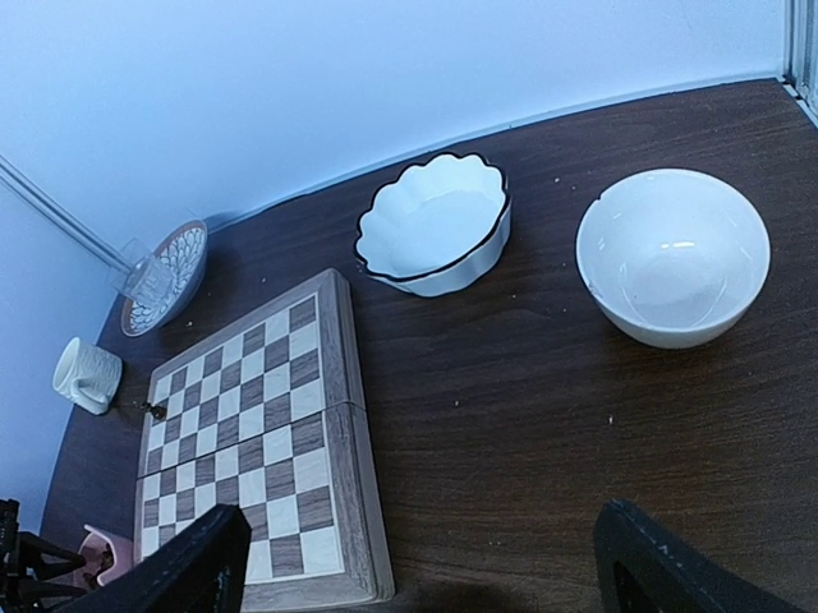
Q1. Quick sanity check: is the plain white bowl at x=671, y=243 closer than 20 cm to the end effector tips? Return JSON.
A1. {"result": false}

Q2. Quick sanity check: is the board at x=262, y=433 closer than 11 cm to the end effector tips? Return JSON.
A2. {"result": false}

